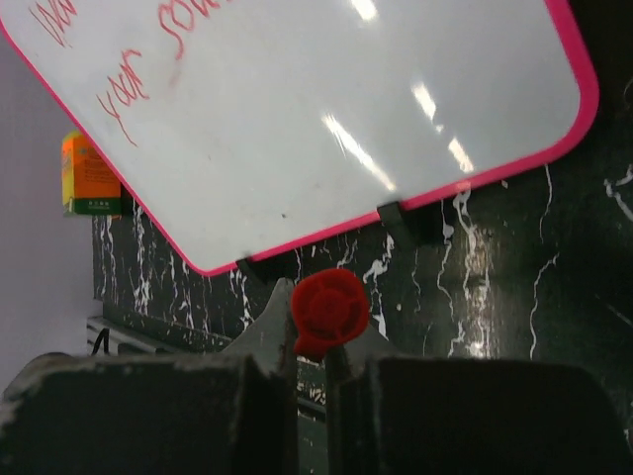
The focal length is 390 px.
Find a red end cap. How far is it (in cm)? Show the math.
Location: (328, 304)
Opposite edges: (327, 269), (333, 346)
Span in pixels = sqrt((333 - 327)**2 + (346 - 269)**2) = 77 px
Physical span ~ 1.5 cm
Depth = focal length * physical span / span in pixels = 390 * 1.5 / 77 = 7.6 cm
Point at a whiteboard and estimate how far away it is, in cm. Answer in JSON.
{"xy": [260, 123], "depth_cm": 23.3}
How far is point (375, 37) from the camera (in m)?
0.171
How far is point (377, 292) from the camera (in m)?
0.265
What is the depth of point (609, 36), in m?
0.170
